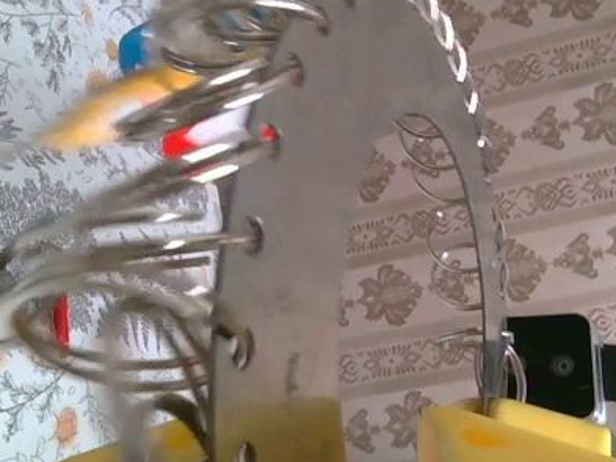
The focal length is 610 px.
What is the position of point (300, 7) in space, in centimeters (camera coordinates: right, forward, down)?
(-0.1, 8.2, -3.1)

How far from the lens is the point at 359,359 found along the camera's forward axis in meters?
0.686

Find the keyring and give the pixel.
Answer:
(314, 304)

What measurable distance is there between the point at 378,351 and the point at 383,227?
13.8 cm

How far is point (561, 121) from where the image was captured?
65.0 centimetres

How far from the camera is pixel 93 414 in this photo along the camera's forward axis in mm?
388

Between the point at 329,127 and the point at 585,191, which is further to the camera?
the point at 585,191

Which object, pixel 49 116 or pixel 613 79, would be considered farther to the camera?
pixel 613 79

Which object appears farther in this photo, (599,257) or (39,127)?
(599,257)

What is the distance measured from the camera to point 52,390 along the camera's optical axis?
35.7 centimetres

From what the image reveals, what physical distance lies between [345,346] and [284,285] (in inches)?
24.67

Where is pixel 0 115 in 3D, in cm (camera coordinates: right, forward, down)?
(-18.3, 36.2, -6.9)

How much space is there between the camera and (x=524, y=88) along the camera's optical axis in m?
0.661

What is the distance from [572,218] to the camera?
643 millimetres

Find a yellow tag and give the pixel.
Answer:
(110, 115)

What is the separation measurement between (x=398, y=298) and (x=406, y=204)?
0.105 meters

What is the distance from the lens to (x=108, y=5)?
523 millimetres

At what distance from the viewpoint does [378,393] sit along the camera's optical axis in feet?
2.230

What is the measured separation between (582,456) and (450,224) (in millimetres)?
612
